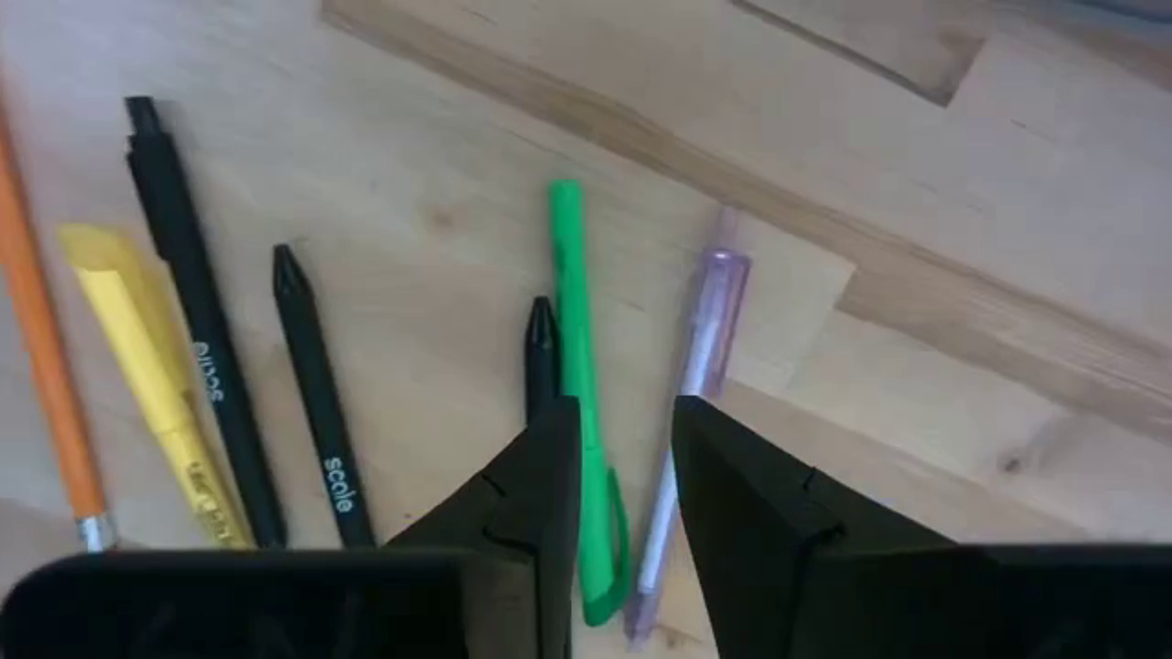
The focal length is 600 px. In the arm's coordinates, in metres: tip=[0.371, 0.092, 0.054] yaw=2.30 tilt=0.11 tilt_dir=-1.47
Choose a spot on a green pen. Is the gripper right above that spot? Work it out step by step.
Green pen: pixel (577, 348)
Spot straight below the gripper: (636, 328)
Error right in the image ≈ -0.016 m
Error up in the image ≈ -0.004 m
Image right, in the arm's axes = (cos(yaw), sin(yaw)) = (cos(2.30), sin(2.30)) = (-0.666, 0.746)
Image up, in the arm's axes = (-sin(yaw), cos(yaw)) = (-0.746, -0.666)
Move = error right × image right + error up × image up = -0.016 × (-0.666, 0.746) + (-0.004) × (-0.746, -0.666) = (0.014, -0.009) m
Goal = tip + move = (0.371, 0.092) + (0.014, -0.009) = (0.385, 0.083) m
Distance to move = √(0.014² + (-0.009)²) = 0.017 m
Lined up (within 0.02 m)? 0.017 < 0.02, so yes
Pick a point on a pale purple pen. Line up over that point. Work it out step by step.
Pale purple pen: pixel (705, 357)
Spot straight below the gripper: (636, 328)
Error right in the image ≈ 0.020 m
Error up in the image ≈ -0.009 m
Image right, in the arm's axes = (cos(yaw), sin(yaw)) = (cos(2.30), sin(2.30)) = (-0.666, 0.746)
Image up, in the arm's axes = (-sin(yaw), cos(yaw)) = (-0.746, -0.666)
Move = error right × image right + error up × image up = 0.020 × (-0.666, 0.746) + (-0.009) × (-0.746, -0.666) = (-0.007, 0.021) m
Goal = tip + move = (0.371, 0.092) + (-0.007, 0.021) = (0.364, 0.113) m
Distance to move = √((-0.007)² + 0.021²) = 0.022 m
Already lined up (within 0.02 m)? 0.022 ≥ 0.02, so no
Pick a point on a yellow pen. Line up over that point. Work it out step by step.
Yellow pen: pixel (156, 392)
Spot straight below the gripper: (636, 328)
Error right in the image ≈ -0.138 m
Error up in the image ≈ -0.018 m
Image right, in the arm's axes = (cos(yaw), sin(yaw)) = (cos(2.30), sin(2.30)) = (-0.666, 0.746)
Image up, in the arm's axes = (-sin(yaw), cos(yaw)) = (-0.746, -0.666)
Move = error right × image right + error up × image up = -0.138 × (-0.666, 0.746) + (-0.018) × (-0.746, -0.666) = (0.105, -0.091) m
Goal = tip + move = (0.371, 0.092) + (0.105, -0.091) = (0.476, 0.001) m
Distance to move = √(0.105² + (-0.091)²) = 0.139 m
Already lined up (within 0.02 m)? 0.139 ≥ 0.02, so no
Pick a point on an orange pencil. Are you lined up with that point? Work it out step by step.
Orange pencil: pixel (41, 348)
Spot straight below the gripper: (636, 328)
Error right in the image ≈ -0.174 m
Error up in the image ≈ -0.008 m
Image right, in the arm's axes = (cos(yaw), sin(yaw)) = (cos(2.30), sin(2.30)) = (-0.666, 0.746)
Image up, in the arm's axes = (-sin(yaw), cos(yaw)) = (-0.746, -0.666)
Move = error right × image right + error up × image up = -0.174 × (-0.666, 0.746) + (-0.008) × (-0.746, -0.666) = (0.122, -0.124) m
Goal = tip + move = (0.371, 0.092) + (0.122, -0.124) = (0.493, -0.032) m
Distance to move = √(0.122² + (-0.124)²) = 0.174 m
Lined up (within 0.02 m)? 0.174 ≥ 0.02, so no
